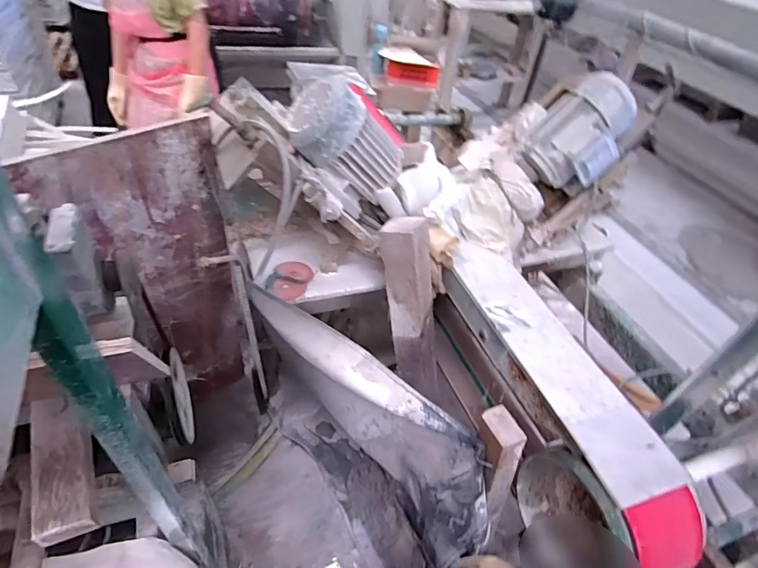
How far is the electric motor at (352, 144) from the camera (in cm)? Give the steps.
Edge pixels: (290, 92), (402, 167)
Actual span: about 27.6 cm
Apparent span = sqrt((402 - 290)^2 + (167 - 92)^2) = 135 px
Focal length: about 440 px
Distance from the camera = focal length * actual span / apparent span = 440 * 27.6 / 135 = 90.0 cm
